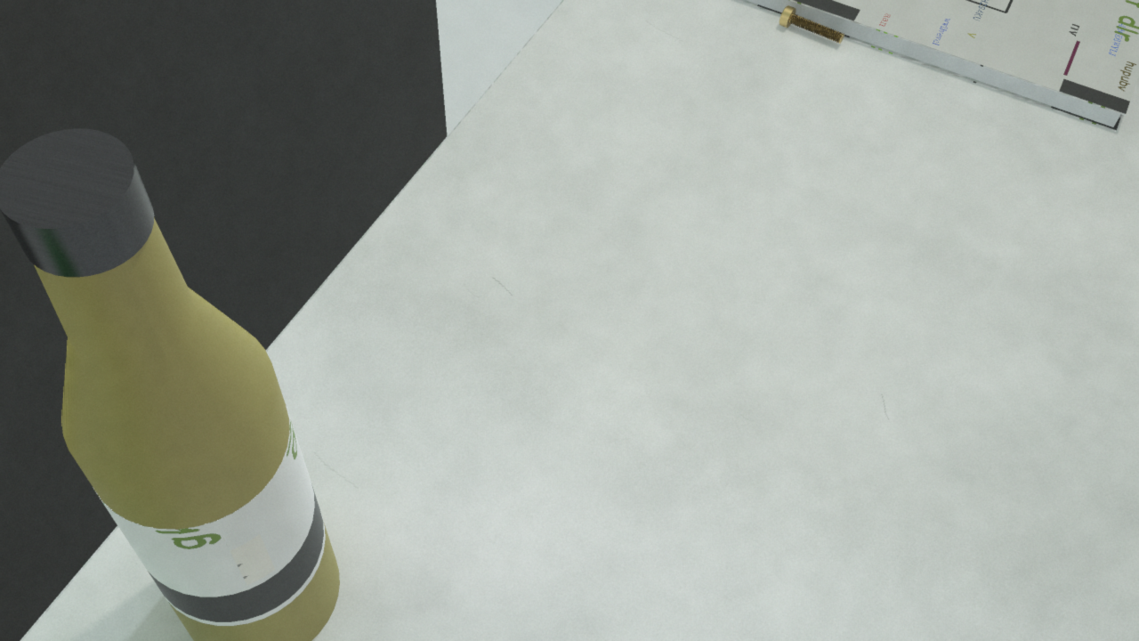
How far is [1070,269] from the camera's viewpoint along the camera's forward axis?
0.549 meters

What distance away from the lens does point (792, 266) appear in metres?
0.545

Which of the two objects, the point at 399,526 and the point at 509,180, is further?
the point at 509,180

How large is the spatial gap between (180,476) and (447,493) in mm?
168

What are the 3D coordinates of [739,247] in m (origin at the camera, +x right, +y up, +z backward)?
(0.081, 0.034, -0.551)

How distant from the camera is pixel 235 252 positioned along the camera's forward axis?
1112 millimetres

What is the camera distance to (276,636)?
1.356ft

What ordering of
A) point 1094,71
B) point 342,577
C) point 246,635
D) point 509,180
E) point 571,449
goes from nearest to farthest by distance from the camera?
point 246,635, point 342,577, point 571,449, point 509,180, point 1094,71

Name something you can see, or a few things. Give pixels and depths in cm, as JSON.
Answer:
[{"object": "bottle", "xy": [170, 402], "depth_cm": 30.2}]

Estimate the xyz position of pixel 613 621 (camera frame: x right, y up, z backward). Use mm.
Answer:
(17, -114, -442)

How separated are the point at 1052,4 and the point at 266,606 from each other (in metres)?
0.521

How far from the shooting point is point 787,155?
23.11 inches

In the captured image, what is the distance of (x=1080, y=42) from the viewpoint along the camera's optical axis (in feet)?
2.047

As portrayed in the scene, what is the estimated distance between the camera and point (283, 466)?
0.351m

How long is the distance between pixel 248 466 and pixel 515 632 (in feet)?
0.495

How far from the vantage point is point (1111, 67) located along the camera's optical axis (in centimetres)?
61.3

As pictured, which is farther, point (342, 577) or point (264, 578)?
point (342, 577)

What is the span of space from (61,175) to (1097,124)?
524 mm
